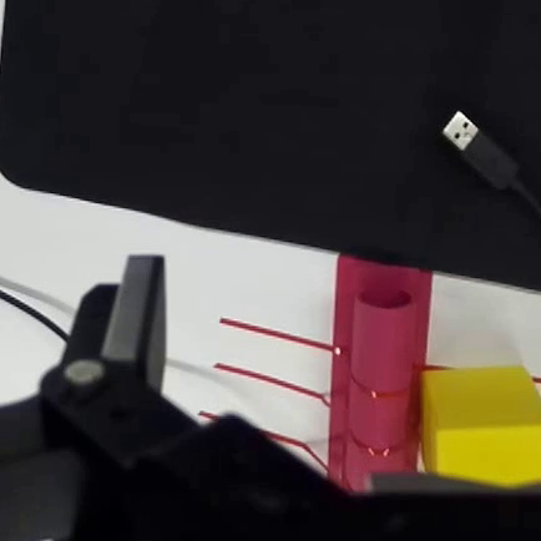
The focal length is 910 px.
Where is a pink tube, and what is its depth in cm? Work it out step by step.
Position in the image: (384, 358)
Edge pixels: (330, 371), (420, 378)
Apparent size = √((420 - 330)² + (378 - 371)²) = 90 px
True size ≈ 4.2 cm
Depth = focal length · true size / apparent size = 910 · 4.2 / 90 = 42.5 cm
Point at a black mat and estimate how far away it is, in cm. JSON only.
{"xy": [315, 21], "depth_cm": 37.7}
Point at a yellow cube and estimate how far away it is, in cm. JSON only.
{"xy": [488, 426], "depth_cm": 38.0}
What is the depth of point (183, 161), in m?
0.40
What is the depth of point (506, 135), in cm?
38.6
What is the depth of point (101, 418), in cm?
10.9
